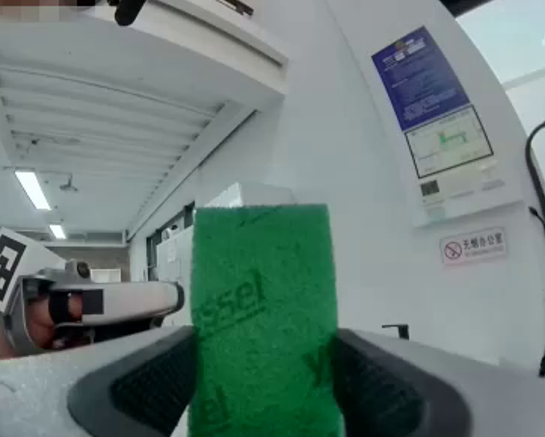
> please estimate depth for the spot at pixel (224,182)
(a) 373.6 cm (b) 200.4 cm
(b) 200.4 cm
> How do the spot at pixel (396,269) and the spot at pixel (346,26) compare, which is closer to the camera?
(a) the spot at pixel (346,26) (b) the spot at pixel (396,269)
(b) the spot at pixel (396,269)
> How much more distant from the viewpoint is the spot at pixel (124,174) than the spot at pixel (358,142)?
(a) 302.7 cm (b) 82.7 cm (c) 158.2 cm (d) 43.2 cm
(c) 158.2 cm
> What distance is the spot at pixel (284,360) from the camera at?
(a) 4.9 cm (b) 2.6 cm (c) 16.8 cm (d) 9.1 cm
(d) 9.1 cm
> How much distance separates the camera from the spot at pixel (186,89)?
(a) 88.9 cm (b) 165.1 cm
(b) 165.1 cm
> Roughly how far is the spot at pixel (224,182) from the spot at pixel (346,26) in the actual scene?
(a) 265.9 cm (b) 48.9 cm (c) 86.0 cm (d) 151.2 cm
(d) 151.2 cm
